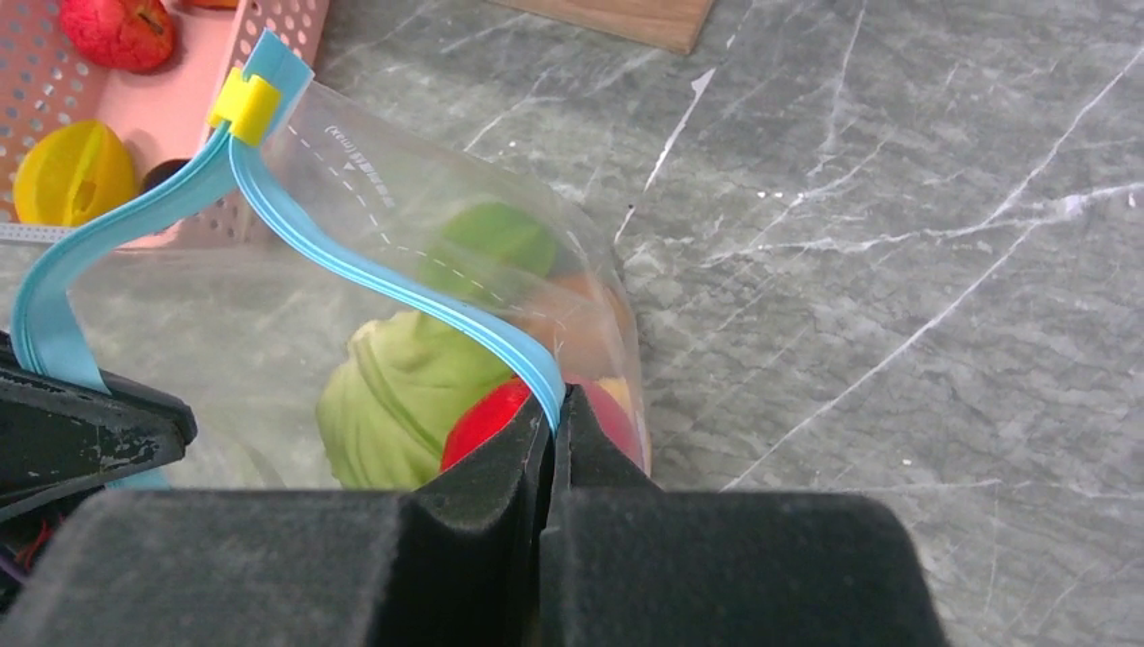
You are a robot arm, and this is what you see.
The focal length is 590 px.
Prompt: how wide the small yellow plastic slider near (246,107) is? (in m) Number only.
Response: 0.012

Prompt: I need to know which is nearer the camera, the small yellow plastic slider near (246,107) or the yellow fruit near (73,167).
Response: small yellow plastic slider

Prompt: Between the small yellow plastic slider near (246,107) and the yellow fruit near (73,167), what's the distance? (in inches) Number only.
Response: 17.0

